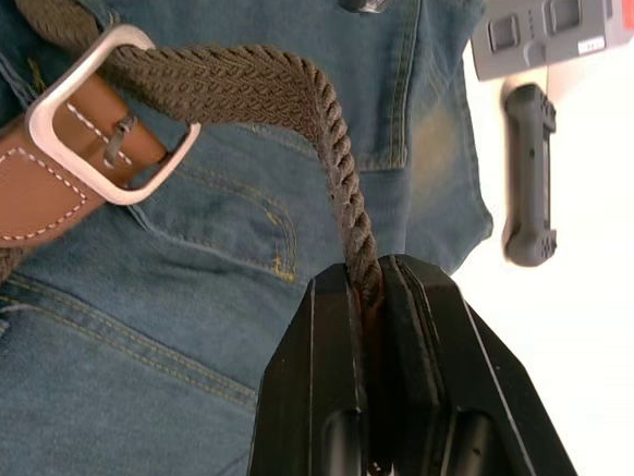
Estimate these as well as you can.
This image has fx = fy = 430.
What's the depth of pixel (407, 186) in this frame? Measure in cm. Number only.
32.1
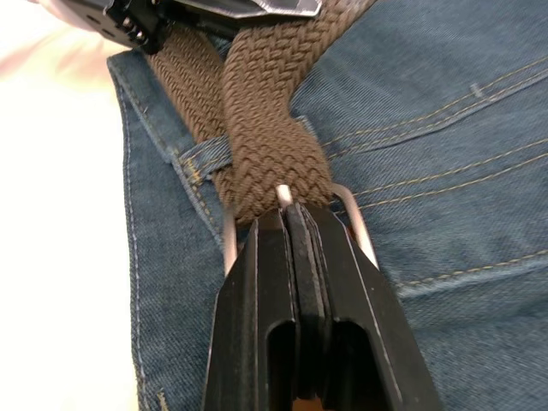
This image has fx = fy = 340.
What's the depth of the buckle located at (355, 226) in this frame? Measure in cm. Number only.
8.8
